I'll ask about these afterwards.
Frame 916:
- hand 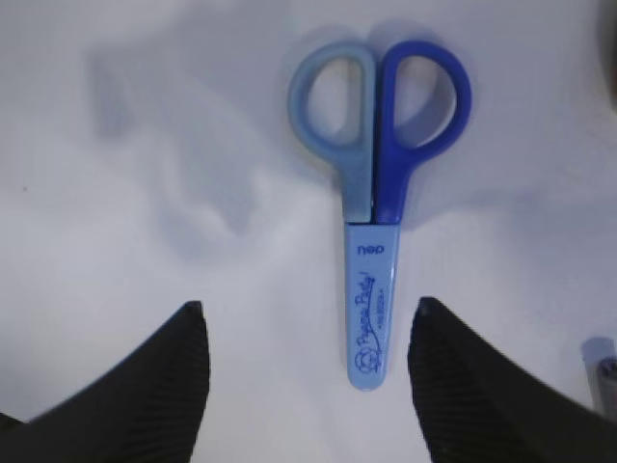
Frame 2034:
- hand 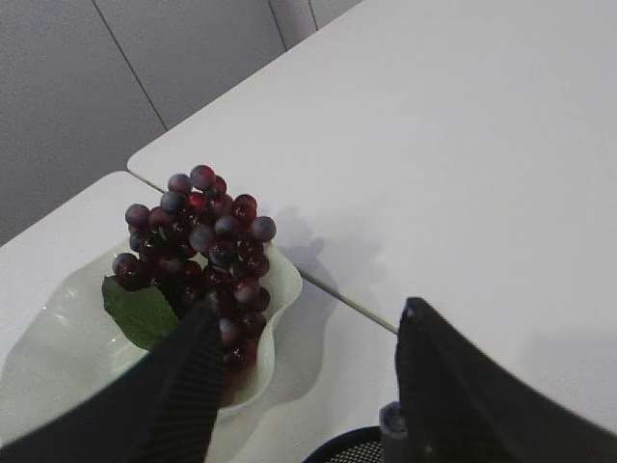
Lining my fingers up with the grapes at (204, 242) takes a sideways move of 7 centimetres left.
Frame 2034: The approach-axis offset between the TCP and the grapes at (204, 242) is 19 centimetres.
